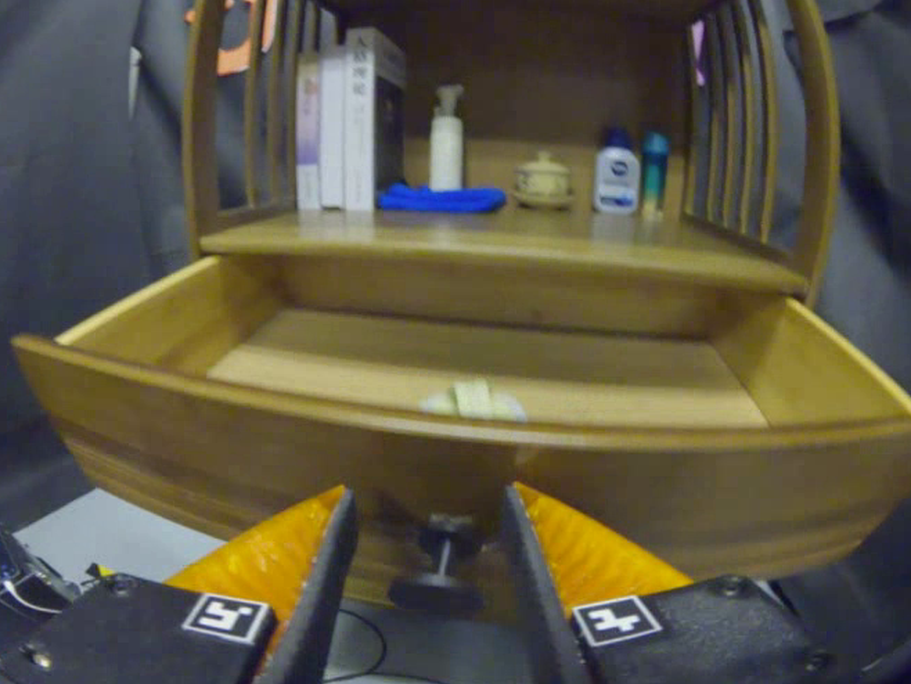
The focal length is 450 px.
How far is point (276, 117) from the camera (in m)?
0.454
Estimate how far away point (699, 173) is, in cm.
51.1
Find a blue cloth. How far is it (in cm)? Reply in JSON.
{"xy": [456, 201], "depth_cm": 51.7}
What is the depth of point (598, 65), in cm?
52.5
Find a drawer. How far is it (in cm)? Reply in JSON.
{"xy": [627, 360], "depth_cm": 40.2}
